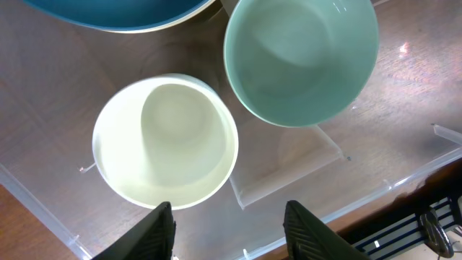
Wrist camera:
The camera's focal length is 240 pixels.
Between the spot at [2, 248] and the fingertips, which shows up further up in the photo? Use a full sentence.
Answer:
In the photo, the fingertips appear further up.
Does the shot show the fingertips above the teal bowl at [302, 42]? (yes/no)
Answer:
No.
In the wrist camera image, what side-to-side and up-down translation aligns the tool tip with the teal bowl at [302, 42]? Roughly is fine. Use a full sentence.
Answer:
The horizontal and vertical correction to target the teal bowl at [302, 42] is 73 millimeters right and 47 millimeters up.
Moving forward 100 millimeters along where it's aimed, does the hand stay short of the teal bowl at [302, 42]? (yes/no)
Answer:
Yes.
